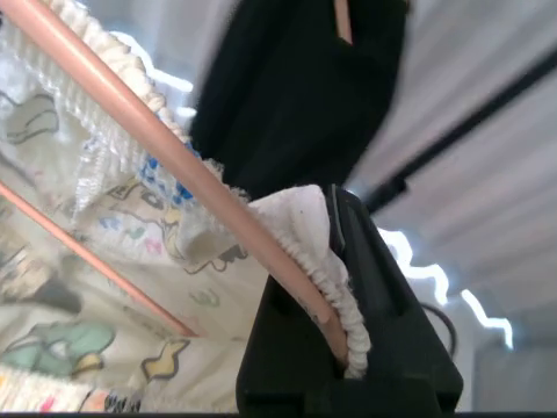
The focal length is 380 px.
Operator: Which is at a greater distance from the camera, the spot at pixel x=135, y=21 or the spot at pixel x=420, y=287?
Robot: the spot at pixel x=420, y=287
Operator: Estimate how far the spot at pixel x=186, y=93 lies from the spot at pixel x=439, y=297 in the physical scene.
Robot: 1161 millimetres
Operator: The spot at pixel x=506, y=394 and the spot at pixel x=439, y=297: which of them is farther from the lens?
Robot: the spot at pixel x=439, y=297
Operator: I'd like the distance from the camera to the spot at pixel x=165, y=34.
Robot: 1129 millimetres
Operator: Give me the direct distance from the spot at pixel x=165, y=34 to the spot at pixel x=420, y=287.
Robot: 1232 millimetres
